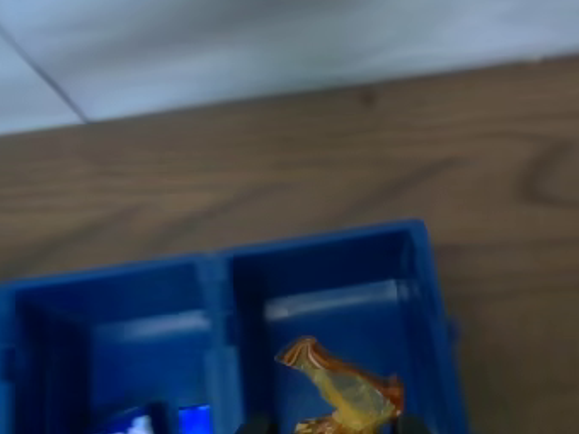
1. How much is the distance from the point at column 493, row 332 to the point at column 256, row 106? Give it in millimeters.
211 millimetres
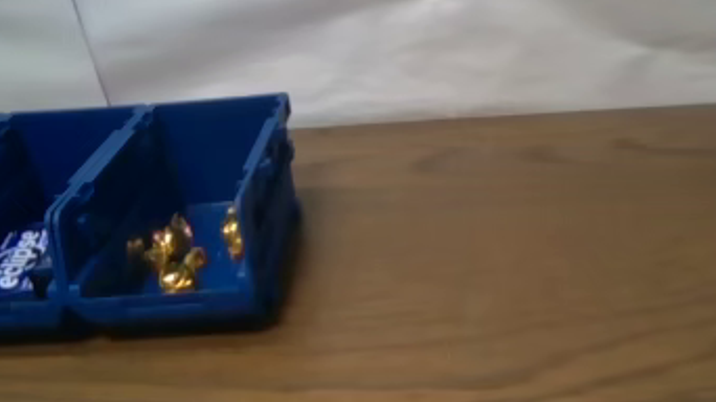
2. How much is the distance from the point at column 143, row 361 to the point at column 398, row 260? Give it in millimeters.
158 millimetres
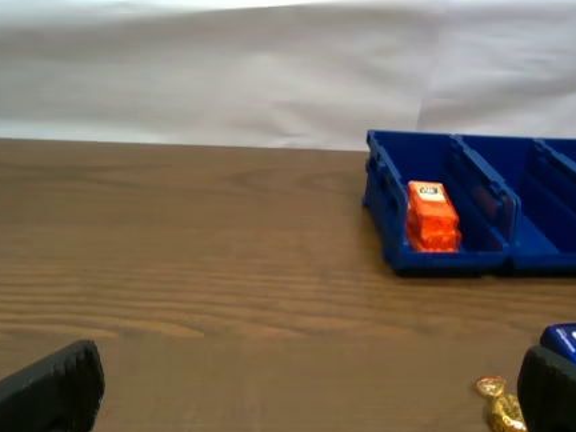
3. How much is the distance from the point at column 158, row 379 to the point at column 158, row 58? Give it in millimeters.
416 millimetres
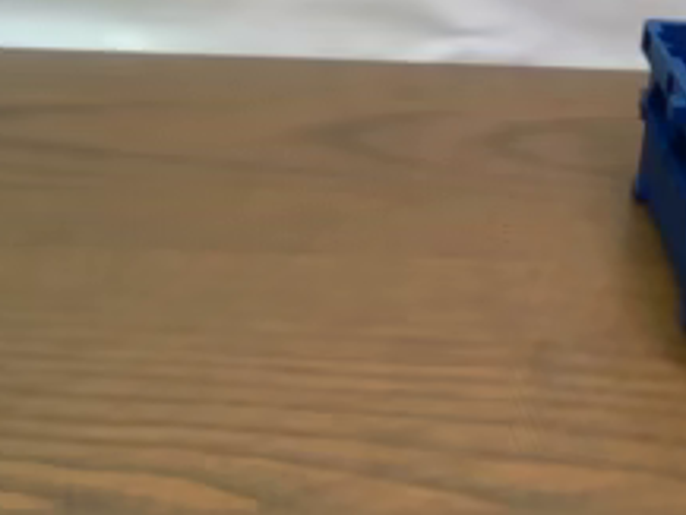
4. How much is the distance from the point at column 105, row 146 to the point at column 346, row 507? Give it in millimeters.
269 millimetres
